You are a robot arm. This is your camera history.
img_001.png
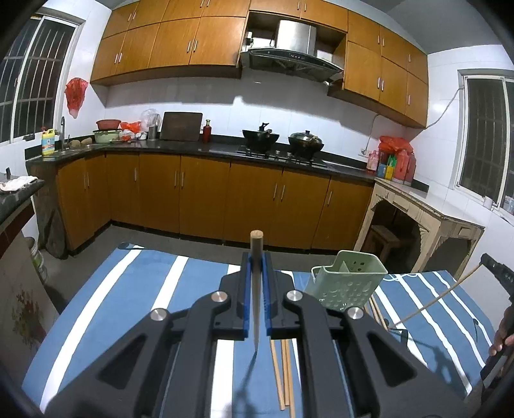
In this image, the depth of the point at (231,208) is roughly 1.51 m.
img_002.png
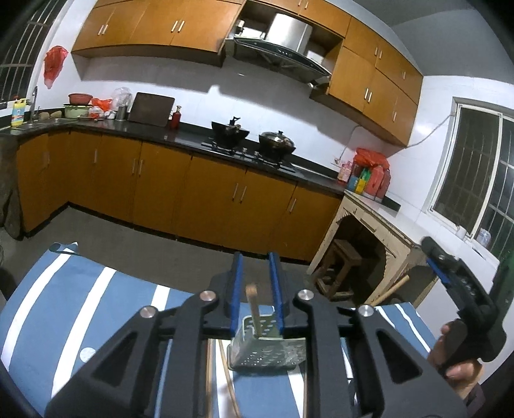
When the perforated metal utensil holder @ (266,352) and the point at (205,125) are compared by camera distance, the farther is the point at (205,125).
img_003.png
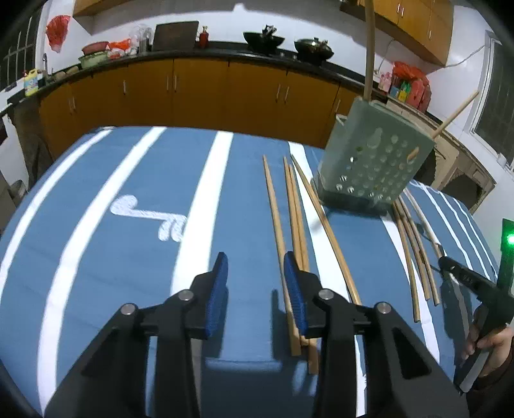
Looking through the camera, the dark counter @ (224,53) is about 0.94 m away.
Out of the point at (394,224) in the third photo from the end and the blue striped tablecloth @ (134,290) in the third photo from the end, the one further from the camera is the point at (394,224) in the third photo from the end.
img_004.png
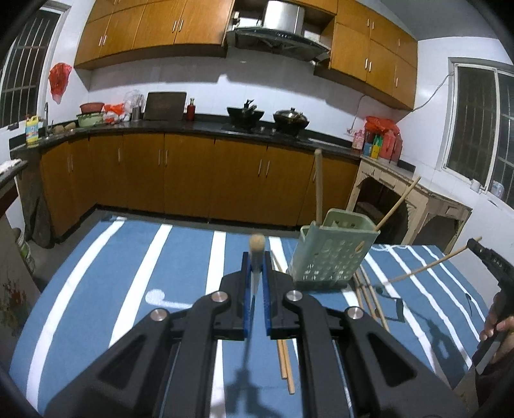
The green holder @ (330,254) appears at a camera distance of 0.30 m.
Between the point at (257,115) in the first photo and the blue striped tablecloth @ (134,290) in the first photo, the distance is 1.81 m.
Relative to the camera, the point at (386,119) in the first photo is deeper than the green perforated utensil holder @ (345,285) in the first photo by 1.45 m.
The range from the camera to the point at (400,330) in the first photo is 0.30 m.
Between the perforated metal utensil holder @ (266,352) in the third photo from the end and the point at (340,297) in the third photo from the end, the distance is 1.40 m.
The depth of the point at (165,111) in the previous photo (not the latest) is 1.20 m.
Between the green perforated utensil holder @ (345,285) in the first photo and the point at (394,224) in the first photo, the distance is 1.59 m.
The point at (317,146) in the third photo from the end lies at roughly 1.86 m from the camera.
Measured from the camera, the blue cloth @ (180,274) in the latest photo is 0.32 m away.
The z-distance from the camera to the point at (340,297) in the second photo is 1.36 m.
